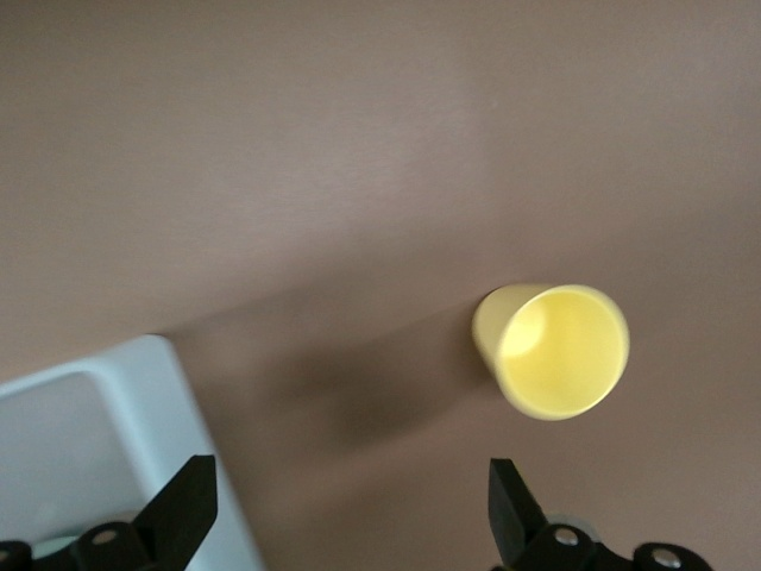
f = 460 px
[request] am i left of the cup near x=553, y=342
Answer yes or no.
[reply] yes
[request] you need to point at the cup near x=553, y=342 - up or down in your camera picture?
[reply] up
